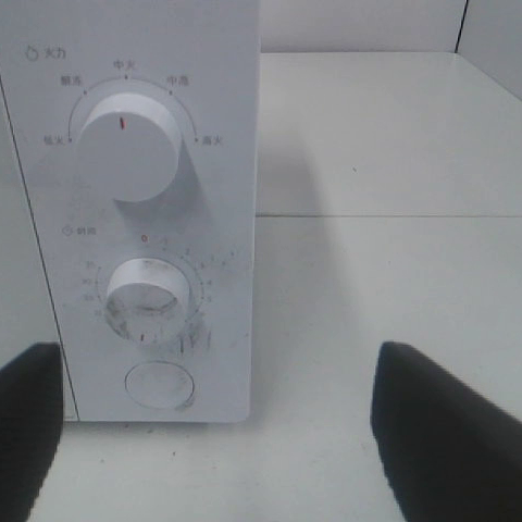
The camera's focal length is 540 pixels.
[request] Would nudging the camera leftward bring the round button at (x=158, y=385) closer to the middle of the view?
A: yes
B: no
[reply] A
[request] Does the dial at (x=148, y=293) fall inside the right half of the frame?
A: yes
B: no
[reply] B
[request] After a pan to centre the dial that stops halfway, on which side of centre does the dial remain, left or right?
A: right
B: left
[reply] B
